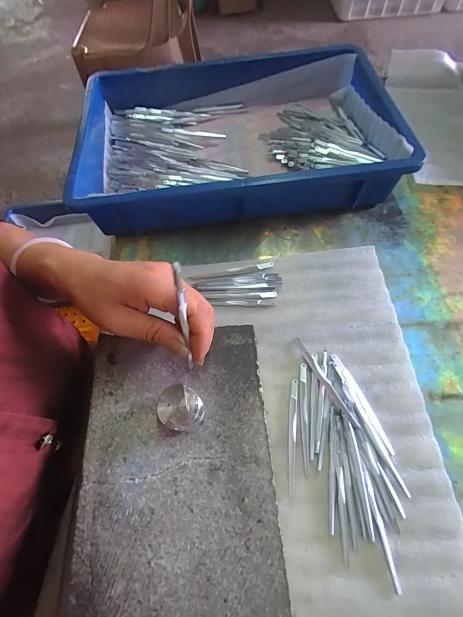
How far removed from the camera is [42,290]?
28.9 cm

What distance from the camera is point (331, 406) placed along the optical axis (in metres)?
0.293

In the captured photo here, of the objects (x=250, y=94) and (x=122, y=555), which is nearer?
(x=122, y=555)

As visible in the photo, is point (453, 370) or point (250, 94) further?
point (250, 94)

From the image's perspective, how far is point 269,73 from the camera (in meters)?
0.484

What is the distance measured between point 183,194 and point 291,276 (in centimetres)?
16.3

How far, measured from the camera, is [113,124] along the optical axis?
1.642 ft

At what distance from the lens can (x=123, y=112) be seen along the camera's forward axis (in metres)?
0.510

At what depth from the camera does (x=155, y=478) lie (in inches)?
9.13

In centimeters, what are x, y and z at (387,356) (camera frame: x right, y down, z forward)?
(16.5, 5.1, 31.8)

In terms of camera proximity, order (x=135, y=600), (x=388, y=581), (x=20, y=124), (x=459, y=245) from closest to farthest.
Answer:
(x=135, y=600), (x=388, y=581), (x=459, y=245), (x=20, y=124)

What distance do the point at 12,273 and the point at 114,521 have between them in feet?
0.732

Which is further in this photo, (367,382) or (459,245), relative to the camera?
(459,245)

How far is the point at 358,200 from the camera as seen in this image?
15.31 inches

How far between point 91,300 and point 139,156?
1.105 ft

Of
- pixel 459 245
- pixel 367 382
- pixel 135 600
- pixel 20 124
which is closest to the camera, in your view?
pixel 135 600

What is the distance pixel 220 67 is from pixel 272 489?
576mm

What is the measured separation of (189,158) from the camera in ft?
1.525

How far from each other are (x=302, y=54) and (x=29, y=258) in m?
0.504

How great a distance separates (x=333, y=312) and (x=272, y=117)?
37.5cm

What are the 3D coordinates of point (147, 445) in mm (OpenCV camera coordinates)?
(-69, 111, 244)

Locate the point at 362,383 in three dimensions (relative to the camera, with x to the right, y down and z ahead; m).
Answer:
(0.135, 0.077, 0.308)

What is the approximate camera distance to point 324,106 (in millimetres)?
513
